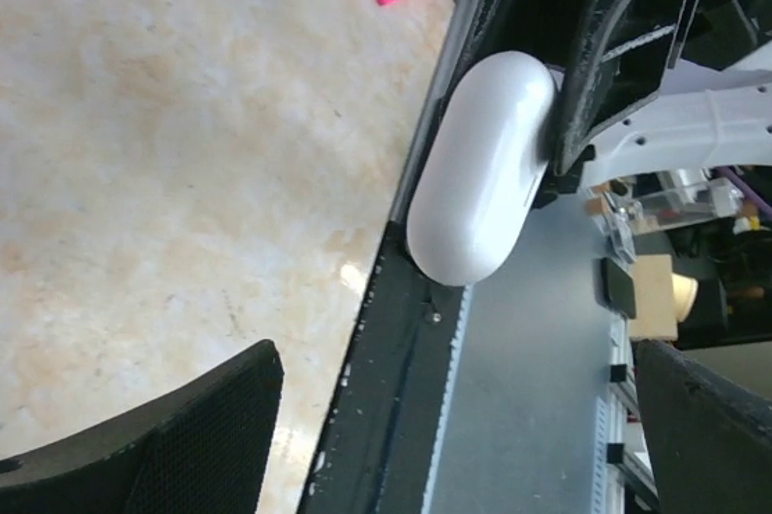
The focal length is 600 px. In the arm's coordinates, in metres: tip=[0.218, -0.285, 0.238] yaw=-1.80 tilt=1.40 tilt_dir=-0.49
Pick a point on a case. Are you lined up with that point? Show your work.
Case: at (482, 167)
Where the gripper would land if lowered straight down: (51, 428)
Gap right in the picture ≈ -0.007 m (as if seen from straight overhead; perspective puts the point's pixel right of the landing spot)
Gap up in the picture ≈ 0.046 m
Picture right, in the arm's axes = (cos(yaw), sin(yaw)) = (cos(-1.80), sin(-1.80)) = (-0.227, -0.974)
Picture up, in the arm's axes = (-sin(yaw), cos(yaw)) = (0.974, -0.227)
Move = gap right * picture right + gap up * picture up = -0.007 * (-0.227, -0.974) + 0.046 * (0.974, -0.227) = (0.046, -0.004) m
Target = tip + move = (0.218, -0.285) + (0.046, -0.004) = (0.264, -0.289) m
Distance to move = sqrt(0.046^2 + (-0.004)^2) = 0.046 m
Lined up (within 0.02 m)? 0.046 >= 0.02, so no
